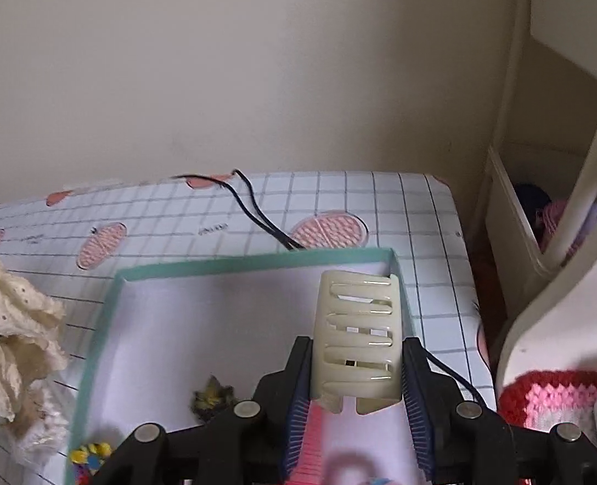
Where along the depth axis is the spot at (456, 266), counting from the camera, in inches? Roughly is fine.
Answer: 10 in
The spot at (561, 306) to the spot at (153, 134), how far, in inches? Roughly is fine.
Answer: 20 in
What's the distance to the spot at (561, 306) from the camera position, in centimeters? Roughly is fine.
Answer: 13 cm
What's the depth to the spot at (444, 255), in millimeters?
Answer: 264 mm
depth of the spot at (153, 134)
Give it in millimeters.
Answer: 443 mm
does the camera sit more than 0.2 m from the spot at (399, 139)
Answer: yes
